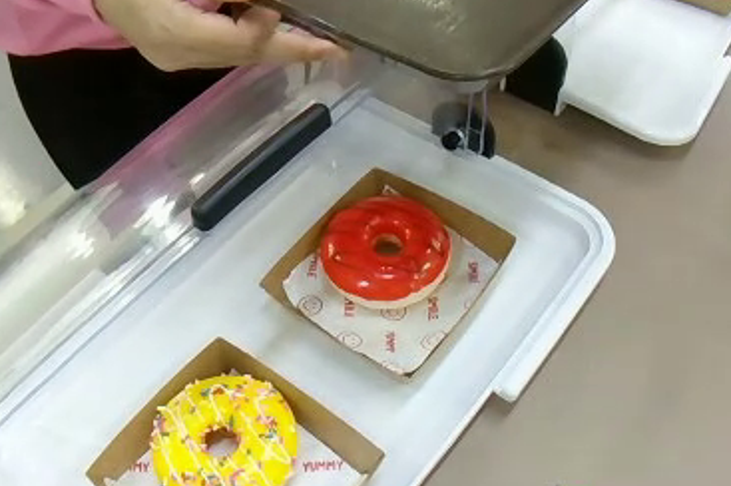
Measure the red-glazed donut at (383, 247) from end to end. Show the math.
True span ~ 9.1 cm
Edge pixels: (331, 280), (441, 224)
Span in the image = sqrt((441 - 331)**2 + (280 - 224)**2) = 123 px
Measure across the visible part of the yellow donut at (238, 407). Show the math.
True span ~ 9.0 cm
Edge pixels: (152, 446), (295, 446)
Span in the image = 295 - 152 = 143 px
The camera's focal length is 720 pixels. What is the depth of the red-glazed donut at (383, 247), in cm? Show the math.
Depth = focal length * true span / span in the image = 720 * 9.1 / 123 = 53.3 cm
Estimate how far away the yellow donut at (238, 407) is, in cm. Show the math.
Depth = focal length * true span / span in the image = 720 * 9.0 / 143 = 45.3 cm
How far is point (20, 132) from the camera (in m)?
1.98
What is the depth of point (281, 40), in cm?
39.9
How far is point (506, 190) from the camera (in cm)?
55.8
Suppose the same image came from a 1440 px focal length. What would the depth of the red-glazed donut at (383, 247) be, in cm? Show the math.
Depth = focal length * true span / span in the image = 1440 * 9.1 / 123 = 106.5 cm
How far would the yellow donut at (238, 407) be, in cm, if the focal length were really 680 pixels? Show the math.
Depth = focal length * true span / span in the image = 680 * 9.0 / 143 = 42.8 cm
